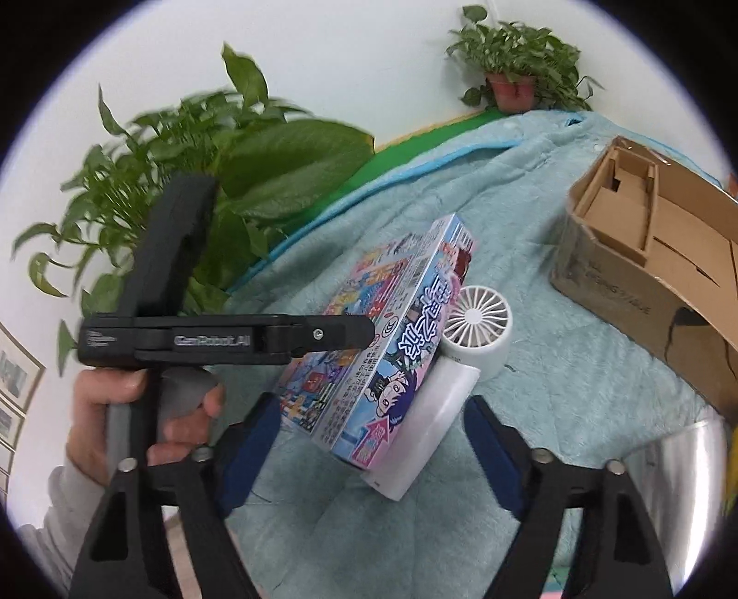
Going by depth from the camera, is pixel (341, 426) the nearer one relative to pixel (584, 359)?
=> yes
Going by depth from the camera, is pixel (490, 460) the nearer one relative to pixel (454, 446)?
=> yes
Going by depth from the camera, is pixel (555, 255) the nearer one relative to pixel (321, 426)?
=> no
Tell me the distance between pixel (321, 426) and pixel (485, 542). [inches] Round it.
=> 5
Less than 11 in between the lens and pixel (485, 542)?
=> yes
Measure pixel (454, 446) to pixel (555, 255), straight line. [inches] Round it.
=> 8
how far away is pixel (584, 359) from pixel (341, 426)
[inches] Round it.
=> 7
